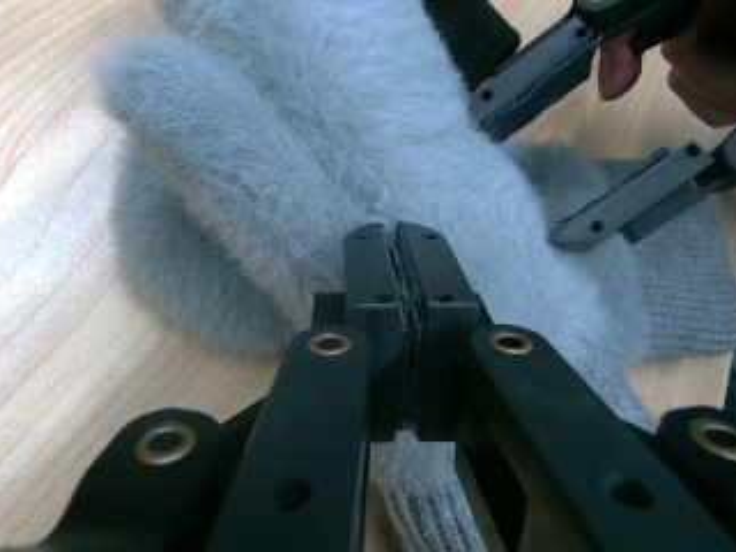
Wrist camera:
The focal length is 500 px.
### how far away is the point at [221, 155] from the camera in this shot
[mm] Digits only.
102

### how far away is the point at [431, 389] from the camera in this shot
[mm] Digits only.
84

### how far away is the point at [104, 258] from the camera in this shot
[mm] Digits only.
142

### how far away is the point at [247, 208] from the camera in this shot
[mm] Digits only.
103

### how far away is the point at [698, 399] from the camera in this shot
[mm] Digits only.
209

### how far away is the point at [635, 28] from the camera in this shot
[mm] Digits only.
174

